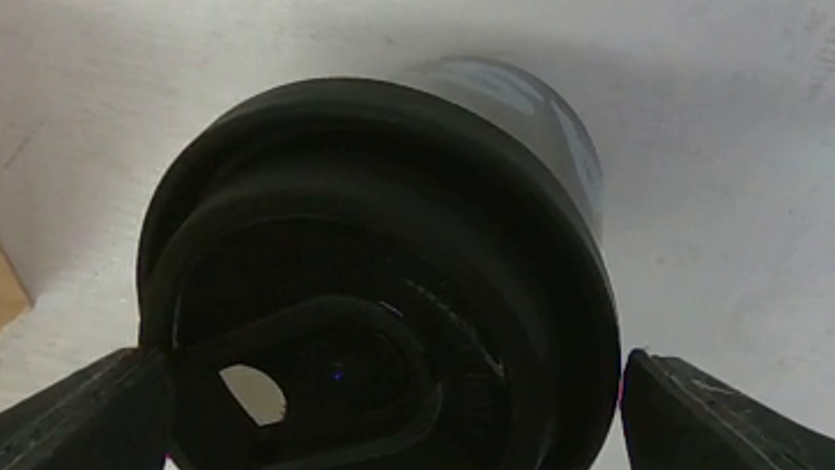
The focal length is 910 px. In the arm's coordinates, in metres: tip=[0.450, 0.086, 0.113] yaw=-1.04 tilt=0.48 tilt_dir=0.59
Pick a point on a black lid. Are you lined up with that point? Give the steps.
Black lid: pixel (373, 312)
Where the gripper would land: (380, 325)
Offset right in the picture ≈ -0.001 m
Offset up in the picture ≈ 0.005 m
Picture right, in the arm's axes = (cos(yaw), sin(yaw)) = (cos(-1.04), sin(-1.04)) = (0.506, -0.862)
Picture up, in the arm's axes = (-sin(yaw), cos(yaw)) = (0.862, 0.506)
Move = offset right × picture right + offset up × picture up = -0.001 × (0.506, -0.862) + 0.005 × (0.862, 0.506) = (0.004, 0.003) m
Target = tip + move = (0.450, 0.086) + (0.004, 0.003) = (0.454, 0.089) m
Distance to move = √(0.004² + 0.003²) = 0.005 m
Lined up (within 0.02 m)? 0.005 < 0.02, so yes
